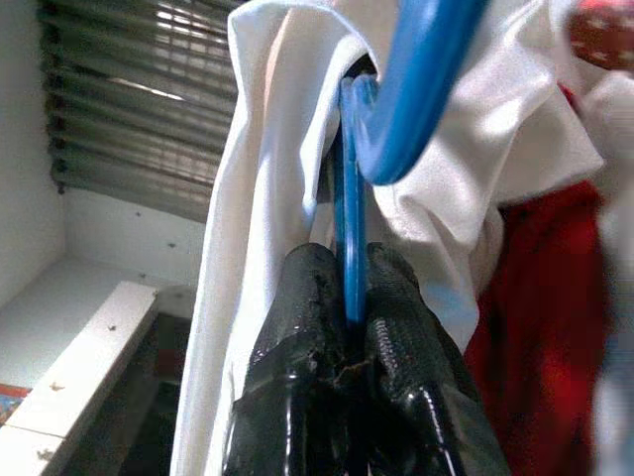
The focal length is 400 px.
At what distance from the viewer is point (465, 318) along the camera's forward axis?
0.381 feet

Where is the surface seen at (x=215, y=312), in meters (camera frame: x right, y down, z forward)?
(-0.029, 0.022, 0.114)

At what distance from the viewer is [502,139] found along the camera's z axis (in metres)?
0.12

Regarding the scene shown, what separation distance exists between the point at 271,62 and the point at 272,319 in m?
0.07

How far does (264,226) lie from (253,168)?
19mm

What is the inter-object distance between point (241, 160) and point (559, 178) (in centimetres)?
10.9

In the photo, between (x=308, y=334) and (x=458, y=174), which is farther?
(x=458, y=174)

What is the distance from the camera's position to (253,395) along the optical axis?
0.191 feet

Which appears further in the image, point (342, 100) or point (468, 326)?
point (468, 326)

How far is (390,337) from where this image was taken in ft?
0.21

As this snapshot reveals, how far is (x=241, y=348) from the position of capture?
0.11m

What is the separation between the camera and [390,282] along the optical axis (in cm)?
7.4

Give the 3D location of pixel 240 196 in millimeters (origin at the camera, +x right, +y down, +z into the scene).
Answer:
(-21, -10, 112)

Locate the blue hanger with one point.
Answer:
(406, 89)

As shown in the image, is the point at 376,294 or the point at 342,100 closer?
the point at 376,294

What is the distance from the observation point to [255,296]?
10.2 centimetres

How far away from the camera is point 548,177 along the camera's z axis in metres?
0.14
